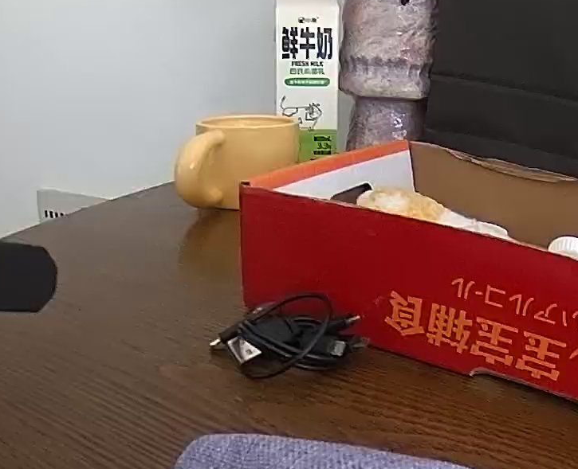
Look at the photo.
Along the camera's viewing axis, the spot at column 348, row 198 is 16 inches out.
From the lens, the spot at column 338, row 340 is about 11 inches away.
The spot at column 123, row 158 and the spot at column 276, row 260 sit about 36 inches from each other.
